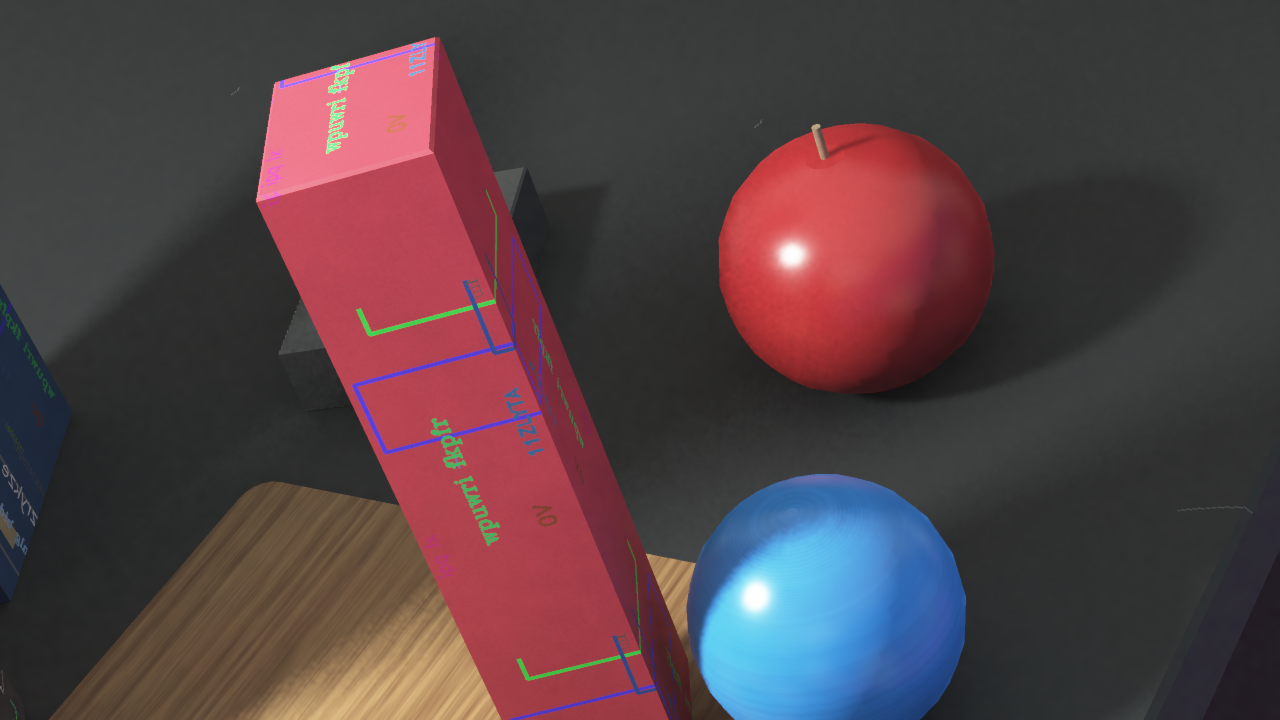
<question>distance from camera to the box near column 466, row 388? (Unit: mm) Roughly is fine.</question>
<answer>524 mm</answer>
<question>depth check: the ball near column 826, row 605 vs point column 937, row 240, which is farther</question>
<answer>point column 937, row 240</answer>
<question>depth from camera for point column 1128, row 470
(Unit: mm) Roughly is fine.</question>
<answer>649 mm</answer>
